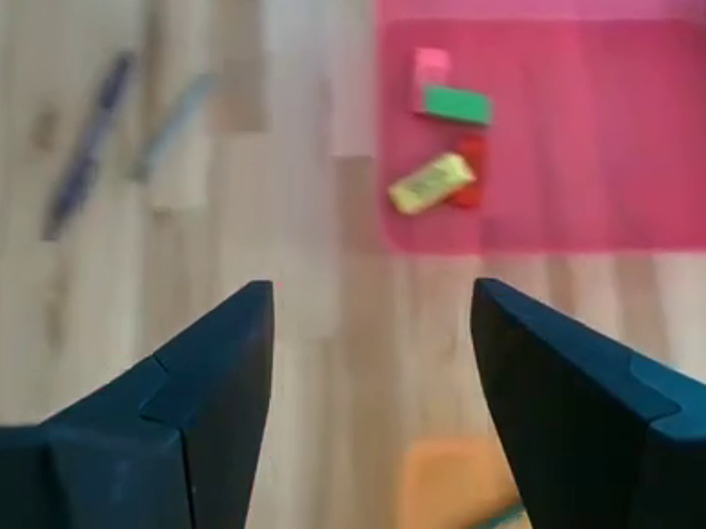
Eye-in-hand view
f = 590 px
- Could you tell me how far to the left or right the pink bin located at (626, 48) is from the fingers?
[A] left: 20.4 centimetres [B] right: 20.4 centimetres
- B
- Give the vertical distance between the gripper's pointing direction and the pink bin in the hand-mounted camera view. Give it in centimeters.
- up: 1.2 centimetres
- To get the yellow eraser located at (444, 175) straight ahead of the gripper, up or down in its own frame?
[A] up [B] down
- B
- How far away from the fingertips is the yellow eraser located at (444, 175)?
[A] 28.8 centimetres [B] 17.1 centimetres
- A
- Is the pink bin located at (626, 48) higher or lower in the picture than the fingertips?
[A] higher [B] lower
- A
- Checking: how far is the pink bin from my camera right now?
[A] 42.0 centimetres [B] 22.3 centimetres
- A
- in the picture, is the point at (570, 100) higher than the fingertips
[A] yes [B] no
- A
